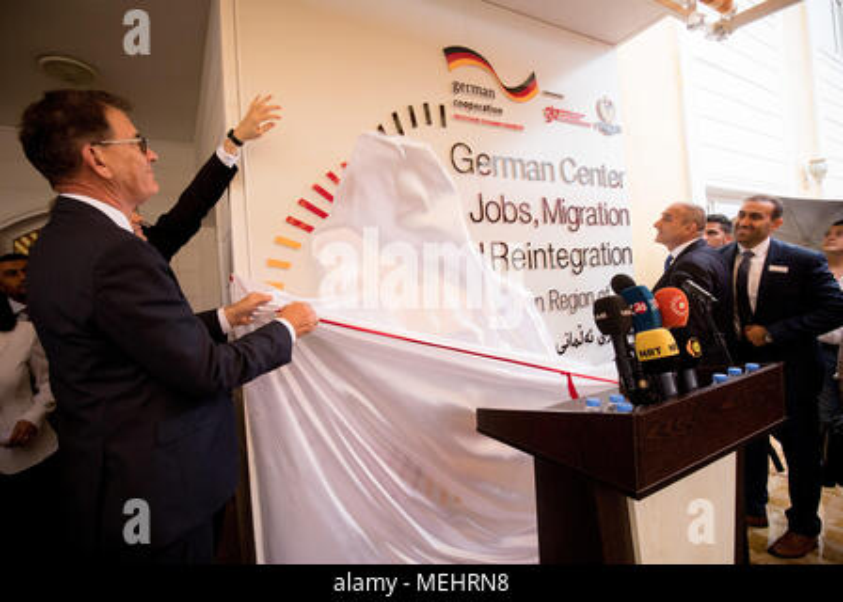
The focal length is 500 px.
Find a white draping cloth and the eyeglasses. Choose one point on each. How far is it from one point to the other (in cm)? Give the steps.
White draping cloth: at (405, 394), depth: about 144.4 cm
Eyeglasses: at (127, 142), depth: about 115.3 cm
Difference across the image: about 90.0 cm
Depth difference = 144.4 - 115.3 = 29.1 cm
Distance = sqrt(difference across the image^2 + depth difference^2) = sqrt(90.0^2 + 29.1^2) = 94.6 cm
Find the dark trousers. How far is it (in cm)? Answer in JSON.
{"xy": [796, 469], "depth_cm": 203.3}
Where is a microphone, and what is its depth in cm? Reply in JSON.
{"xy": [623, 354], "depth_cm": 119.6}
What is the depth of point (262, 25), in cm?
182.0
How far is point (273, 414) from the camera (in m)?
1.444
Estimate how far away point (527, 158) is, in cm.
241.9
